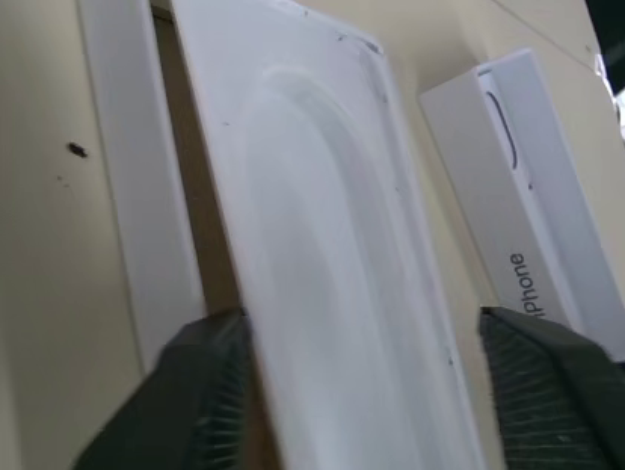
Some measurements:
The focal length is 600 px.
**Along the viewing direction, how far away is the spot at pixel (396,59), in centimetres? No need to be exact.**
Somewhere near 26 centimetres.

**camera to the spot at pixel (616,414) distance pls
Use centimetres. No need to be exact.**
Roughly 6 centimetres.

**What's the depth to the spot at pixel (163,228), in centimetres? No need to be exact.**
Looks like 11 centimetres.

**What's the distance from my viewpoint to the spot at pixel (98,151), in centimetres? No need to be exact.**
About 13 centimetres from the camera.

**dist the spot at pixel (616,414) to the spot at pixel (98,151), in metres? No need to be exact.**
Roughly 0.11 metres.

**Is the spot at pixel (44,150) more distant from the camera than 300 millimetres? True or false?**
false

